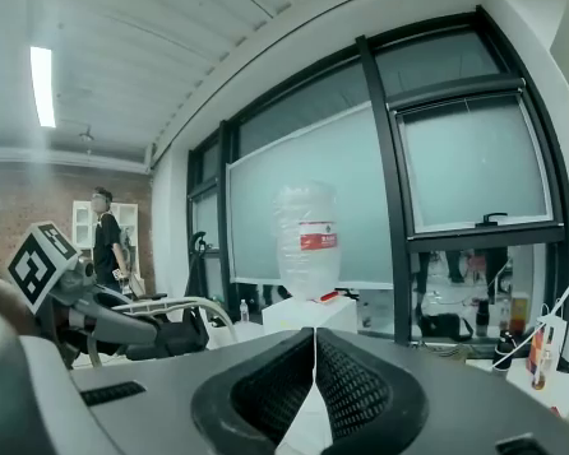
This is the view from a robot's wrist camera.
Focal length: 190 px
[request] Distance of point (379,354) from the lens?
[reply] approx. 6.5 centimeters
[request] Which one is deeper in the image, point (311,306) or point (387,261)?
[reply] point (387,261)
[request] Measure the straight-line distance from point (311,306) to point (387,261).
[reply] approx. 60.8 centimeters
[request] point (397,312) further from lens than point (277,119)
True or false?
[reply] false
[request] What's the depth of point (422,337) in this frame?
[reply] approx. 95.2 centimeters
